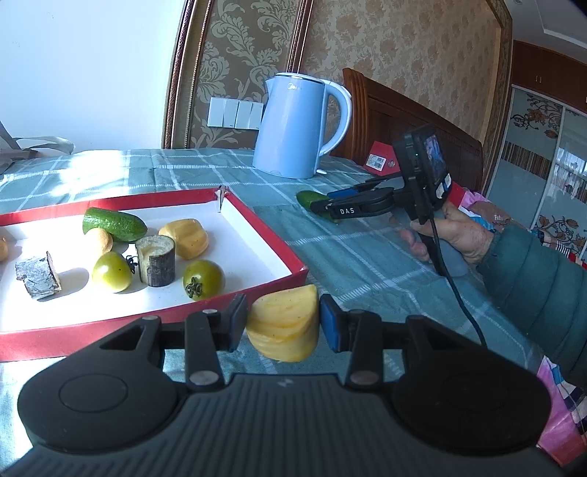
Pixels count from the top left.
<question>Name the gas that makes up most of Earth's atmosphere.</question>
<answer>Nitrogen</answer>
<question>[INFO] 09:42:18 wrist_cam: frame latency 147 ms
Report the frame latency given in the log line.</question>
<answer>147 ms</answer>
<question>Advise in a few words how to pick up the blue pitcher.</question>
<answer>Grasp its handle and keep it upright.</answer>
<question>What's the length of the vector from pixel (414, 399) to the red tray at (279, 253), in mm?</question>
<answer>219</answer>
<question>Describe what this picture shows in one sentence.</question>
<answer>A black gripper holds a pale yellow object beside a red-rimmed white tray of assorted items on a bed with a checked blue-green cover, while a person at the right holds another black device near a blue pitcher.</answer>
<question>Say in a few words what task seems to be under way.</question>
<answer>Moving small objects into or out of a tray.</answer>
